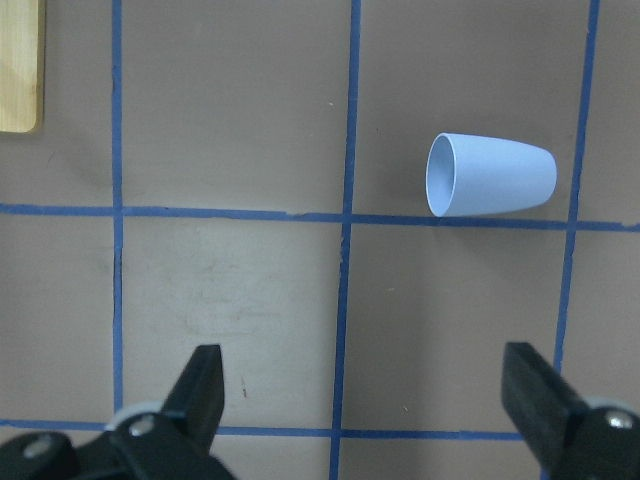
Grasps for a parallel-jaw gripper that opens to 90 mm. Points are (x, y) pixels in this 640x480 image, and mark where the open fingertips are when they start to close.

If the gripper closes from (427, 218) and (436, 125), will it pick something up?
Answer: No

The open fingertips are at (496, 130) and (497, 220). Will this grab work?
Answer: Yes

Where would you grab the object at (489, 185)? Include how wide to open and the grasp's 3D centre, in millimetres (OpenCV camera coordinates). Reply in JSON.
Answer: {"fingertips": [[493, 222], [495, 128]], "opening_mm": 90, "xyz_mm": [166, -64, 448]}

